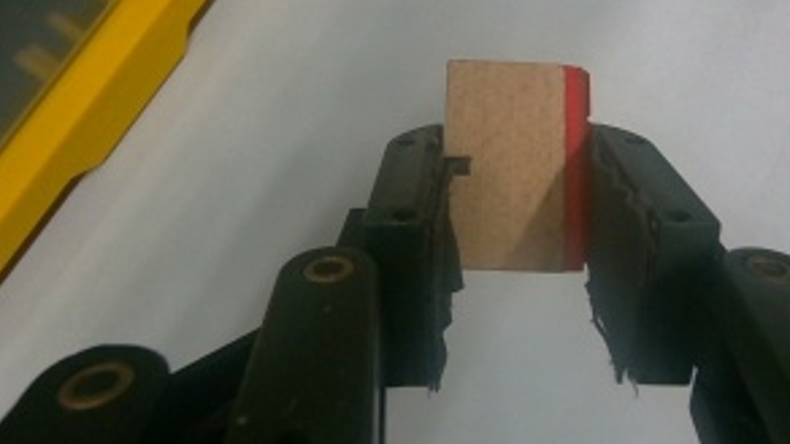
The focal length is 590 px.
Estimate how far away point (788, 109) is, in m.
0.190
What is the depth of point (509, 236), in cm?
8.8
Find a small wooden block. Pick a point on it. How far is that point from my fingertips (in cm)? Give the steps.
Where the fingertips would meet: at (510, 196), depth ≈ 11.4 cm
Small wooden block: at (509, 163), depth ≈ 8.8 cm
Ahead = object depth - fingertip depth = 8.8 - 11.4 = -2.6 cm
Right of the fingertips ≈ -0.2 cm
Down from the fingertips ≈ -0.7 cm
Straight-line distance = sqrt(ahead^2 + right^2 + down^2) = sqrt((-2.6)^2 + (-0.2)^2 + (-0.7)^2) = 2.7 cm
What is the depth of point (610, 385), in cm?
17.7
